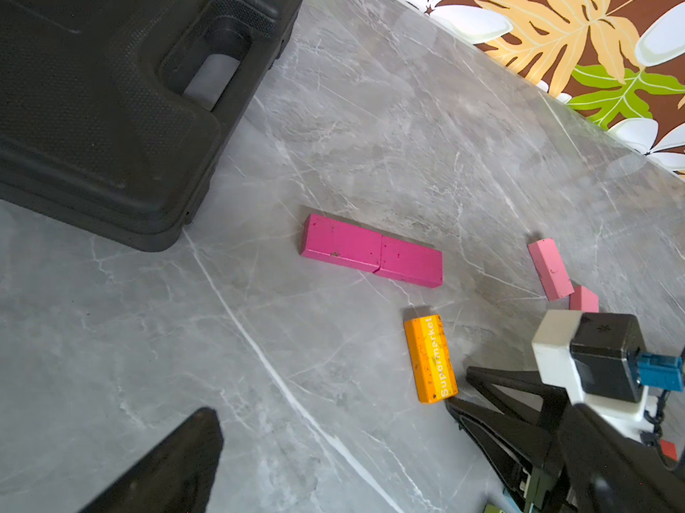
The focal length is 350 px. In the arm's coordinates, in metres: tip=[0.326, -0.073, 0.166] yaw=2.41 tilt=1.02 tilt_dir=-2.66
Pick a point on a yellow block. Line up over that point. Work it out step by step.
Yellow block: pixel (425, 329)
Where the gripper would land: (267, 419)
Offset right in the picture: about 0.108 m
Offset up in the picture: about 0.057 m
Picture right, in the arm's axes = (cos(yaw), sin(yaw)) = (cos(2.41), sin(2.41)) = (-0.744, 0.668)
Picture up, in the arm's axes = (-sin(yaw), cos(yaw)) = (-0.668, -0.744)
Move = offset right * picture right + offset up * picture up = 0.108 * (-0.744, 0.668) + 0.057 * (-0.668, -0.744) = (-0.118, 0.030) m
Target = tip + move = (0.326, -0.073) + (-0.118, 0.030) = (0.208, -0.043) m
Length of the move = sqrt((-0.118)^2 + 0.030^2) = 0.122 m
Lined up already (within 0.02 m)? 0.122 >= 0.02, so no
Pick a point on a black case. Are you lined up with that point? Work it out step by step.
Black case: pixel (60, 25)
Where the gripper would land: (267, 419)
Offset right in the picture: about -0.137 m
Offset up in the picture: about 0.163 m
Picture right, in the arm's axes = (cos(yaw), sin(yaw)) = (cos(2.41), sin(2.41)) = (-0.744, 0.668)
Picture up, in the arm's axes = (-sin(yaw), cos(yaw)) = (-0.668, -0.744)
Move = offset right * picture right + offset up * picture up = -0.137 * (-0.744, 0.668) + 0.163 * (-0.668, -0.744) = (-0.007, -0.213) m
Target = tip + move = (0.326, -0.073) + (-0.007, -0.213) = (0.319, -0.286) m
Length of the move = sqrt((-0.007)^2 + (-0.213)^2) = 0.213 m
Lined up (within 0.02 m)? 0.213 >= 0.02, so no
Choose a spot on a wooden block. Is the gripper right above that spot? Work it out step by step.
Wooden block: pixel (547, 260)
Where the gripper would land: (267, 419)
Offset right in the picture: about 0.268 m
Offset up in the picture: about 0.139 m
Picture right, in the arm's axes = (cos(yaw), sin(yaw)) = (cos(2.41), sin(2.41)) = (-0.744, 0.668)
Picture up, in the arm's axes = (-sin(yaw), cos(yaw)) = (-0.668, -0.744)
Move = offset right * picture right + offset up * picture up = 0.268 * (-0.744, 0.668) + 0.139 * (-0.668, -0.744) = (-0.292, 0.076) m
Target = tip + move = (0.326, -0.073) + (-0.292, 0.076) = (0.034, 0.003) m
Length of the move = sqrt((-0.292)^2 + 0.076^2) = 0.302 m
Lined up (within 0.02 m)? 0.302 >= 0.02, so no
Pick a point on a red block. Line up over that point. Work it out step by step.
Red block: pixel (415, 264)
Where the gripper would land: (267, 419)
Offset right in the picture: about 0.099 m
Offset up in the picture: about 0.105 m
Picture right, in the arm's axes = (cos(yaw), sin(yaw)) = (cos(2.41), sin(2.41)) = (-0.744, 0.668)
Picture up, in the arm's axes = (-sin(yaw), cos(yaw)) = (-0.668, -0.744)
Move = offset right * picture right + offset up * picture up = 0.099 * (-0.744, 0.668) + 0.105 * (-0.668, -0.744) = (-0.144, -0.012) m
Target = tip + move = (0.326, -0.073) + (-0.144, -0.012) = (0.182, -0.085) m
Length of the move = sqrt((-0.144)^2 + (-0.012)^2) = 0.144 m
Lined up already (within 0.02 m)? 0.144 >= 0.02, so no
